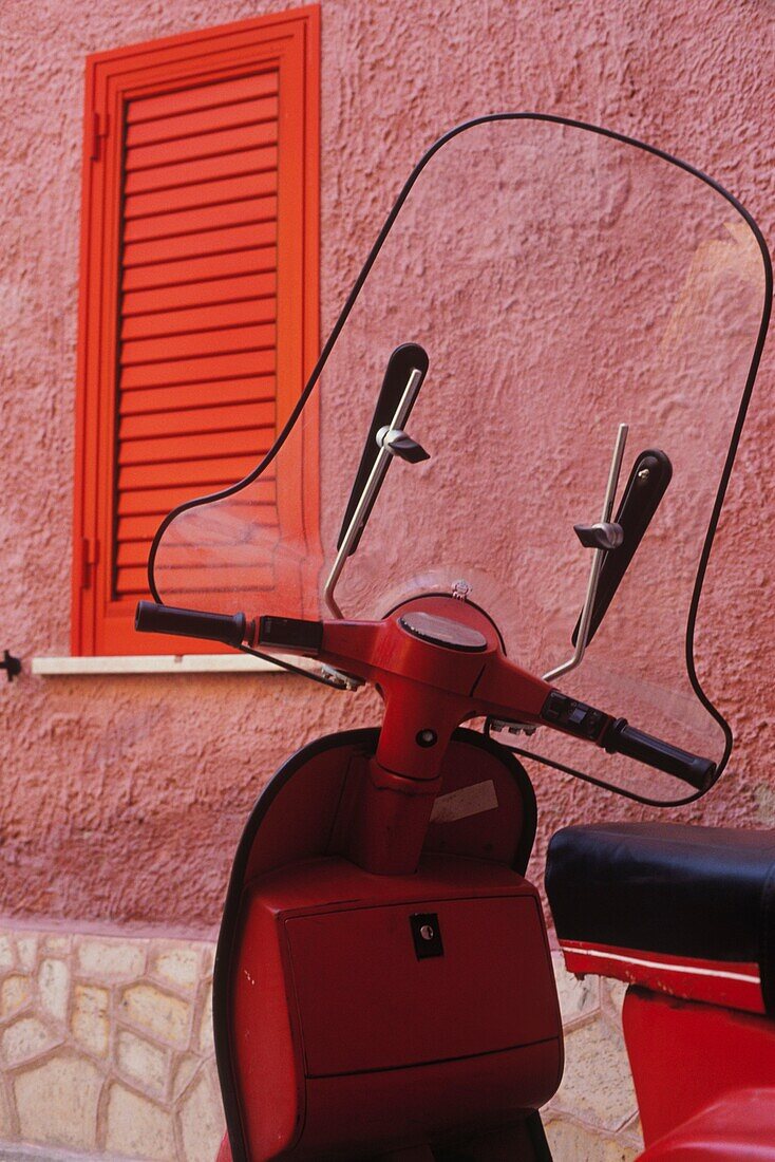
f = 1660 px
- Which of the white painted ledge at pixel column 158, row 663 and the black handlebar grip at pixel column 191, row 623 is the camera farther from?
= white painted ledge
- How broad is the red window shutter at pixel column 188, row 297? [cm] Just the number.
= 45
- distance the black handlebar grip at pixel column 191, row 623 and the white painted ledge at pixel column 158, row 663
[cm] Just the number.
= 133
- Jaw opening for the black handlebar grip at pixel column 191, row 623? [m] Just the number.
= 0.03
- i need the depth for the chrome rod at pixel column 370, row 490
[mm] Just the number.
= 1683
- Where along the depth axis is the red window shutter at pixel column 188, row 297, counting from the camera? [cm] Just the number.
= 317
